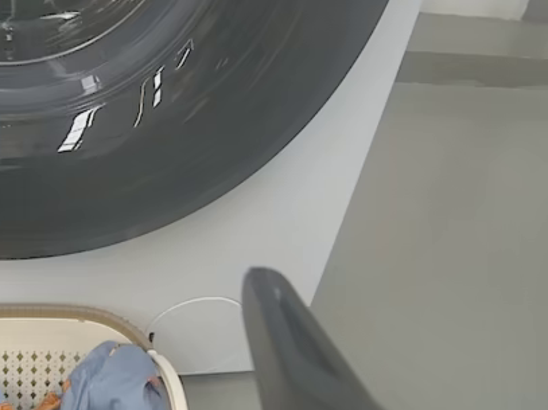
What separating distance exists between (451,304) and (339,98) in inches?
17.82

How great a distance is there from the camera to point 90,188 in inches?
17.30

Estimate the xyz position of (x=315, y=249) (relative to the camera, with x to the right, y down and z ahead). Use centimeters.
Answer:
(3.4, 3.9, 60.3)

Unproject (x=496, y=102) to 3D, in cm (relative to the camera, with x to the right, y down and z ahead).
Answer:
(42.8, -20.4, 141.6)

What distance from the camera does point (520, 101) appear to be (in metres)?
1.437

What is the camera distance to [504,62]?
1.449m

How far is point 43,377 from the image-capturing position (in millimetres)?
555

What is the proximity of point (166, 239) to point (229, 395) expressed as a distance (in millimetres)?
217

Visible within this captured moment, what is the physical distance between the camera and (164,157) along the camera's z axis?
17.50 inches

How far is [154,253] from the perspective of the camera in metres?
0.548

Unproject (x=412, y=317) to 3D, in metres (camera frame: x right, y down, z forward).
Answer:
(0.158, 0.133, 0.843)

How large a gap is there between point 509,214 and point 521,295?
0.188 meters

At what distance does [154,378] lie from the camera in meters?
0.479

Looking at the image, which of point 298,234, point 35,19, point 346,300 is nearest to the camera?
point 35,19

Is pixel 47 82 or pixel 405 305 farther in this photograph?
pixel 405 305

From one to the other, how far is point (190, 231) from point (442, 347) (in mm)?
396

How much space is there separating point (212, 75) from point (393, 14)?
140mm

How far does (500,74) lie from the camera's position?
1466mm

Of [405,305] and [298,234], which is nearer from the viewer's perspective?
[298,234]

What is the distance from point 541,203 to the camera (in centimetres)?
113.2

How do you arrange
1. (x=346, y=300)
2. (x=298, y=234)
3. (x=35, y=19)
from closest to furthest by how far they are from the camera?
(x=35, y=19)
(x=298, y=234)
(x=346, y=300)

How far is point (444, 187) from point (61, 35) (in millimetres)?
791
